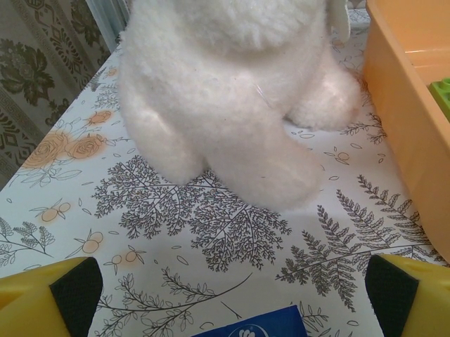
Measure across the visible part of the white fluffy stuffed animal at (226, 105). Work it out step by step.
Physical span ≈ 16.6 cm
Edge pixels: (120, 105), (358, 105)
Span in the image = 358 − 120 = 238 px
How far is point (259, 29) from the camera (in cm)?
9.3
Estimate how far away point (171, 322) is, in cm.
14.2
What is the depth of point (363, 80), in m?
0.238
